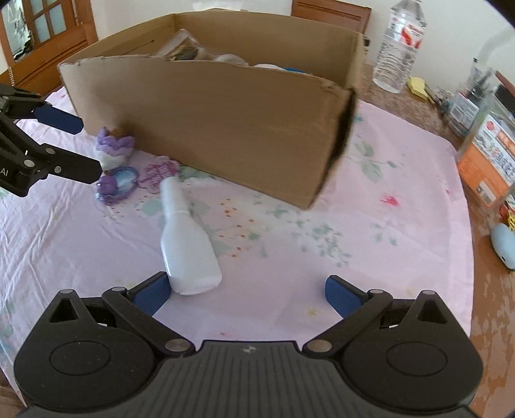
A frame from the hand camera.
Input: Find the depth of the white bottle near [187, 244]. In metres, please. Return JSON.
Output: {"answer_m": 0.147}
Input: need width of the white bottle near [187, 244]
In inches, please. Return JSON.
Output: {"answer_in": 1.2}
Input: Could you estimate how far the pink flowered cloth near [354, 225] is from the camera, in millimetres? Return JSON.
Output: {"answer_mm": 176}
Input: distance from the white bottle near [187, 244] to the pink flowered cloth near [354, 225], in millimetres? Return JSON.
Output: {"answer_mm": 126}
